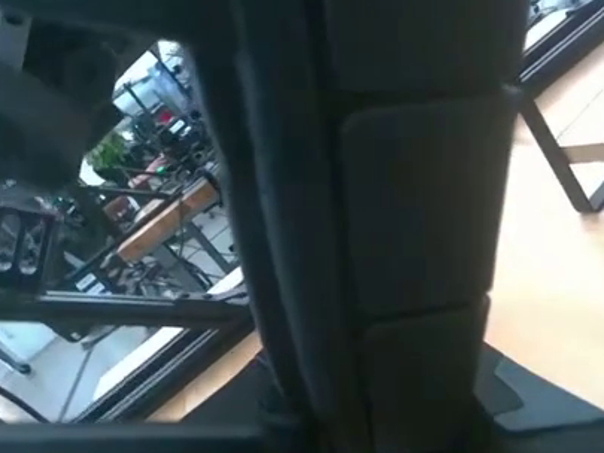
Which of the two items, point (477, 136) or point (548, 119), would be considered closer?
point (477, 136)

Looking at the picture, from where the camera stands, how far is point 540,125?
0.779 ft

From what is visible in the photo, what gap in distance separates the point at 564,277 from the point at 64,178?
8.92 inches

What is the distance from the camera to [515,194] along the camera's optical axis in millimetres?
324

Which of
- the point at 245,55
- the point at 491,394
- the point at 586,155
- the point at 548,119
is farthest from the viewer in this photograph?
the point at 548,119

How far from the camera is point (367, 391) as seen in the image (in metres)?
0.064

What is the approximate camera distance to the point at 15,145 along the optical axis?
172 mm

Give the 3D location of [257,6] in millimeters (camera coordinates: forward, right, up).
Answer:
(45, -4, 20)

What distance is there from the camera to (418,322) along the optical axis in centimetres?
6.1

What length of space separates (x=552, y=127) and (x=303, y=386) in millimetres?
371

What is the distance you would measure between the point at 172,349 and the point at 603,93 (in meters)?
0.391

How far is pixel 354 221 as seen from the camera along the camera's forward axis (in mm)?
55

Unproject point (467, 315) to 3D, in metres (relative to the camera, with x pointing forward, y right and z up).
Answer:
(0.061, 0.021, -0.011)

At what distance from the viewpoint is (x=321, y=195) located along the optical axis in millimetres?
53

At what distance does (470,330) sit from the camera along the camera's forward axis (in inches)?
2.45

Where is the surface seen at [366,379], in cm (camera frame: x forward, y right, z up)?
(6.4, 0.9, -2.0)

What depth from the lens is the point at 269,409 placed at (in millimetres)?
66

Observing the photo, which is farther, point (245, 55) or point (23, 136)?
point (23, 136)

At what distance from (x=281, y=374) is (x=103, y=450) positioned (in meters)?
0.034

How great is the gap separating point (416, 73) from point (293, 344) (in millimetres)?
36

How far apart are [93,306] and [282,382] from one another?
1.170ft

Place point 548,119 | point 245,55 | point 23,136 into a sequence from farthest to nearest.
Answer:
point 548,119
point 23,136
point 245,55

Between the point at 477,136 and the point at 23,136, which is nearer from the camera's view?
the point at 477,136
